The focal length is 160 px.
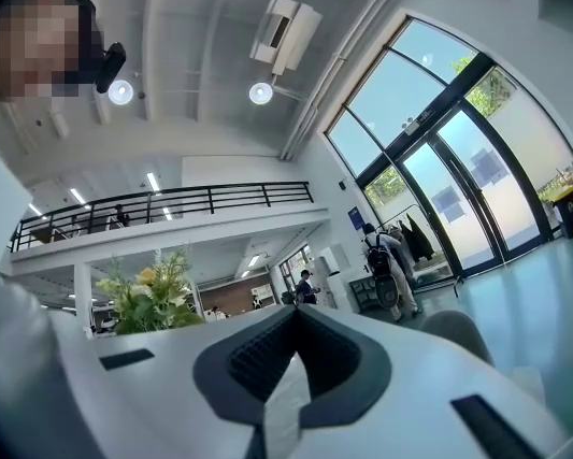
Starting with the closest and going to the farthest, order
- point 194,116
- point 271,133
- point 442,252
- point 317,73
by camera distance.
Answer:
point 442,252
point 317,73
point 194,116
point 271,133

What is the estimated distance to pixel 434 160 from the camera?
2.06 meters

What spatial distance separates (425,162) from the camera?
7.287 feet

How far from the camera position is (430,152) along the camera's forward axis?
208.5 cm

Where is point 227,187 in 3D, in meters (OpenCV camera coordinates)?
(-1.429, -0.999, 3.741)

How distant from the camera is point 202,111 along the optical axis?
149.27 inches

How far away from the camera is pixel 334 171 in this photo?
3.81 meters

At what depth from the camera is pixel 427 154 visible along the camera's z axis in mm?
2147

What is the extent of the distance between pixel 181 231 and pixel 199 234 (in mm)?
351

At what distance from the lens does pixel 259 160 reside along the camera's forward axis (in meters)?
4.72

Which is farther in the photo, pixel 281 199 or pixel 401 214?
pixel 281 199

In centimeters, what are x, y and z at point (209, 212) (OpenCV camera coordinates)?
(-170.5, -36.9, 340.5)

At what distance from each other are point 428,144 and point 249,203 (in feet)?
12.85

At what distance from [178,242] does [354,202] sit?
367.5 centimetres

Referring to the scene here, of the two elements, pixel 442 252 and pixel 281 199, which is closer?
pixel 442 252

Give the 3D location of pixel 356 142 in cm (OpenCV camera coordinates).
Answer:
(168.9, -213.2, 345.7)

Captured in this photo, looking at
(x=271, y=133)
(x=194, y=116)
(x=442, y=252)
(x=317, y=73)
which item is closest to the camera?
(x=442, y=252)

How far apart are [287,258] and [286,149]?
14.603 feet

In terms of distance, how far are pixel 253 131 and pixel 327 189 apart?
124.87 inches

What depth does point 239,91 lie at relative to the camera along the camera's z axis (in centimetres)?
360.3

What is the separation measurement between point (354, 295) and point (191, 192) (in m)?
4.44

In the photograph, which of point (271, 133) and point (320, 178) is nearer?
point (320, 178)

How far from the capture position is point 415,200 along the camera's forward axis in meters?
2.50
